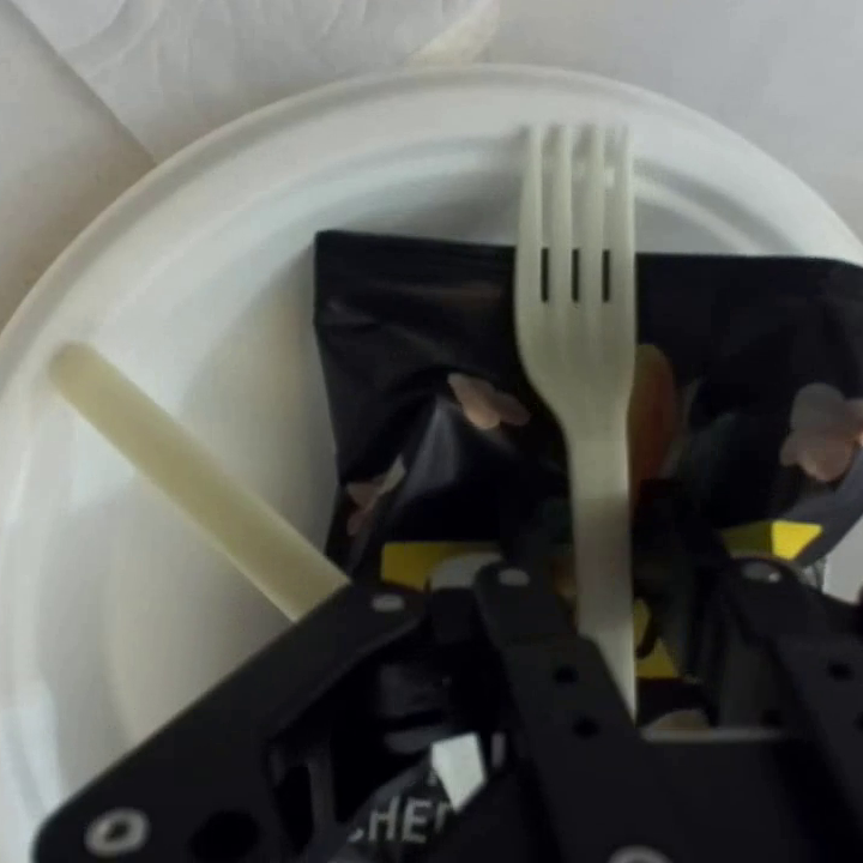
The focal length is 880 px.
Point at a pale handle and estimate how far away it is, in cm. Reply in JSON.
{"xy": [172, 456], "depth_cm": 14.9}
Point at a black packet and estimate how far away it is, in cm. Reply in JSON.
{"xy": [434, 324], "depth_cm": 15.9}
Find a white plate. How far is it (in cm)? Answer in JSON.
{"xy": [50, 575], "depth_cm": 17.0}
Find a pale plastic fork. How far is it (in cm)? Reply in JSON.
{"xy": [577, 346], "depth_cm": 15.6}
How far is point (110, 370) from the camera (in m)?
0.158
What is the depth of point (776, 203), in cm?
18.6
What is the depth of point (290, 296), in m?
0.179
